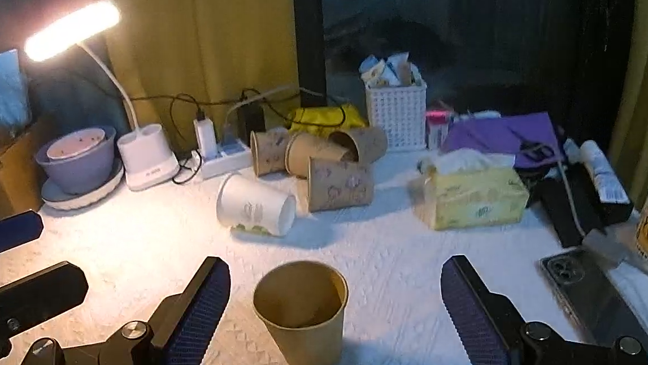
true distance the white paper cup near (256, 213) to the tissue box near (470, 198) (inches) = 9.9
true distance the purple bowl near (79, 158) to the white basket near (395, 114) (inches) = 20.7
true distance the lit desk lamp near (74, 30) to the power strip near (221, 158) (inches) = 12.6
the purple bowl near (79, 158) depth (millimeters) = 443
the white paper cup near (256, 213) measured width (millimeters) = 61
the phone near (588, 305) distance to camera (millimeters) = 254
